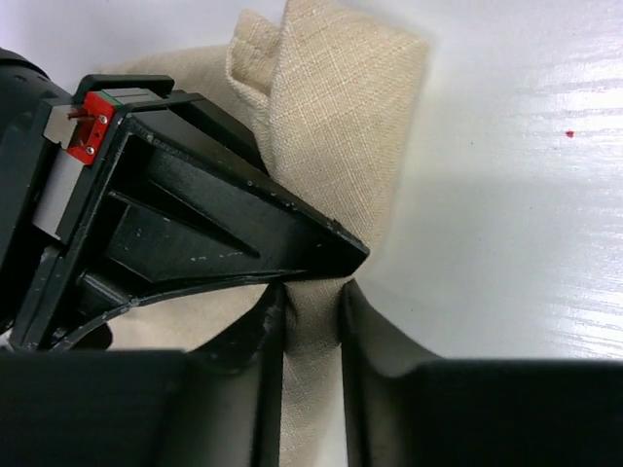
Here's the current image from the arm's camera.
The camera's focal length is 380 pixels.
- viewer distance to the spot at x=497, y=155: 123 mm
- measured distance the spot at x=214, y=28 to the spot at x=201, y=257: 116 mm
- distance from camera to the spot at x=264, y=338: 87 mm
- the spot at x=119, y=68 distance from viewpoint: 209 mm
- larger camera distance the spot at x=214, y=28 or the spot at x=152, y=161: The spot at x=214, y=28
